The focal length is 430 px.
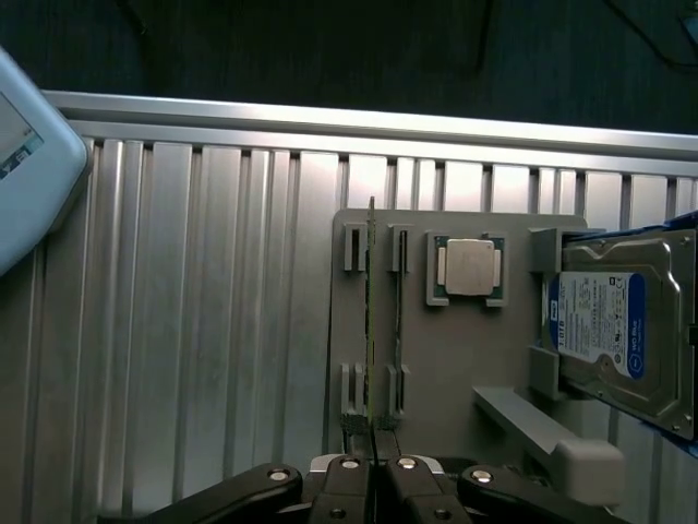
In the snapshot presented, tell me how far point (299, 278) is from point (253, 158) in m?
0.105

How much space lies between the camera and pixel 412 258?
0.342 metres

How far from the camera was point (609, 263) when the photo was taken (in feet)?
0.857

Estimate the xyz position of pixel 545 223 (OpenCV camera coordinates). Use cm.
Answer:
(16.2, -3.6, 35.1)

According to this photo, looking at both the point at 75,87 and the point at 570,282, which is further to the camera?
the point at 75,87

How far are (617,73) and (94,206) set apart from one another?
1.445m

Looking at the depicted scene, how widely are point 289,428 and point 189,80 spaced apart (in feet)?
3.694

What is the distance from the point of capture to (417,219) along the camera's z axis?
346 millimetres

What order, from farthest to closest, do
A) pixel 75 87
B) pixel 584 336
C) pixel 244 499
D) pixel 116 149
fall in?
pixel 75 87
pixel 116 149
pixel 584 336
pixel 244 499

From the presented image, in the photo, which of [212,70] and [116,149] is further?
[212,70]

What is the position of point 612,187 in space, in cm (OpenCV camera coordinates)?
(22.3, -6.7, 35.9)

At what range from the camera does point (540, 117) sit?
4.034 ft

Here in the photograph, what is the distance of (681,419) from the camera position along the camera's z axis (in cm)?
20.6

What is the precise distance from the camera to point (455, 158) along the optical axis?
13.97 inches

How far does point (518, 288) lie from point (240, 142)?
10.05 inches

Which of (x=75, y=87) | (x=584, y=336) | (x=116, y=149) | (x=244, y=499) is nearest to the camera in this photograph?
(x=244, y=499)

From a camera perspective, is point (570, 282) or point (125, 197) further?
point (125, 197)

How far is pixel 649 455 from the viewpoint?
14.16 inches

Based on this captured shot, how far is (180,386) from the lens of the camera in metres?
0.344

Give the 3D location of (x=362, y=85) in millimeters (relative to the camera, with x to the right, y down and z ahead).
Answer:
(41, -510, 1204)

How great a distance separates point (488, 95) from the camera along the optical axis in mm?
1223

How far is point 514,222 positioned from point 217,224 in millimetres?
241

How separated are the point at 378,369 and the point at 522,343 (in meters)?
0.119
